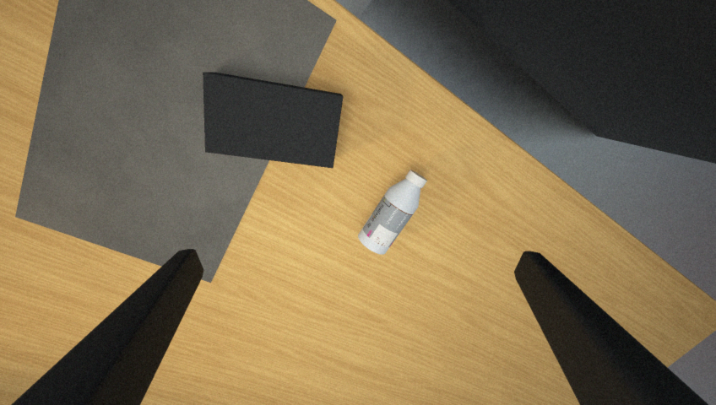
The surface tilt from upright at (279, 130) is 90 degrees.
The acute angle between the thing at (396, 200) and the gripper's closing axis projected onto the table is 60 degrees.
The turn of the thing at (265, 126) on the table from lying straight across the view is 10 degrees.
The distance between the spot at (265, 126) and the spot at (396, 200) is 20.2 centimeters.
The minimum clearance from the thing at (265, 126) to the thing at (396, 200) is 9.3 centimeters.
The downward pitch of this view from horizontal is 66 degrees.
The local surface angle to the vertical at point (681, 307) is 90 degrees.
